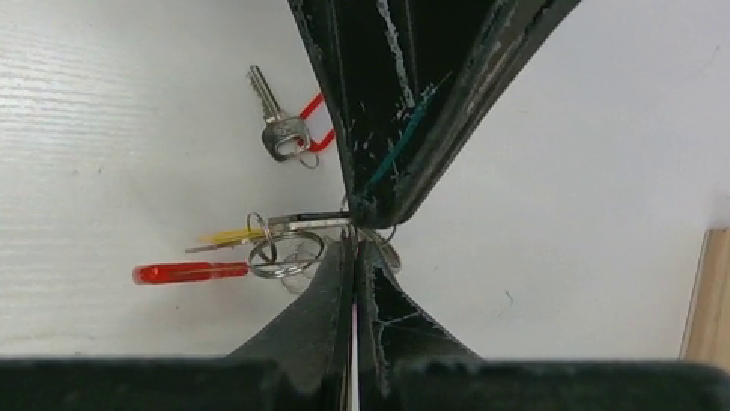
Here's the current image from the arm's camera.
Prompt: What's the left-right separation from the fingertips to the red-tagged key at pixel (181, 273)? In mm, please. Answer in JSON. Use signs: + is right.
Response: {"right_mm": -84}

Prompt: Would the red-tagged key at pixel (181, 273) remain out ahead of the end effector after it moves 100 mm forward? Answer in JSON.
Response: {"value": false}

